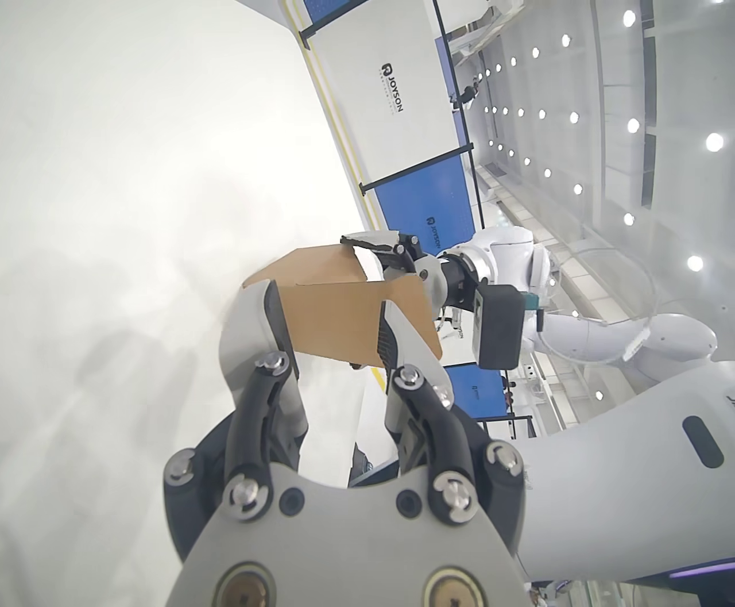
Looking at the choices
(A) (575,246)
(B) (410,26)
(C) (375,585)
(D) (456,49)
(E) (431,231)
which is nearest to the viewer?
(C) (375,585)

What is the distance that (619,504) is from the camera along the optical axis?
0.319 metres

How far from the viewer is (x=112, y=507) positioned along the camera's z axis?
0.439 feet

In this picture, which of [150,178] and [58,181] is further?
[150,178]

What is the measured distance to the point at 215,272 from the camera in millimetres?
233

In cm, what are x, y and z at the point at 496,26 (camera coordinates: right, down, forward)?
(264.2, -510.5, 454.4)

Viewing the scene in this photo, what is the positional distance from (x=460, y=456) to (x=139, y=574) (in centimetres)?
19.6

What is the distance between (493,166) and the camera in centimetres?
655.3

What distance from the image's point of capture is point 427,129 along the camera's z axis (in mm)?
2513

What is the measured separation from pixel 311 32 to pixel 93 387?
3308mm

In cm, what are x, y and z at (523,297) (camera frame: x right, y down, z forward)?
(13.0, -0.8, 20.4)

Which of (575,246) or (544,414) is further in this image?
(575,246)

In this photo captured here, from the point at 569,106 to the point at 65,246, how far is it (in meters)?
7.025

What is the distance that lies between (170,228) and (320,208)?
0.305 meters

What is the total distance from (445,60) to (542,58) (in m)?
4.544

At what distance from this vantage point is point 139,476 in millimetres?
150

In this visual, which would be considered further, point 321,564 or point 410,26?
point 410,26

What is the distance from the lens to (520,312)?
0.206m

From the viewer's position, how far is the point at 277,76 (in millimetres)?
407

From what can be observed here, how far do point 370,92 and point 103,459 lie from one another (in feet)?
10.342

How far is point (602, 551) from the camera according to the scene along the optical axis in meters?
0.315

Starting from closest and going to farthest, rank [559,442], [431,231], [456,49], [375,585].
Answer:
[375,585] → [559,442] → [431,231] → [456,49]

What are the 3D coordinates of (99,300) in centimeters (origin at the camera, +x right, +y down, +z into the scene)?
(-14.3, -0.5, 14.9)
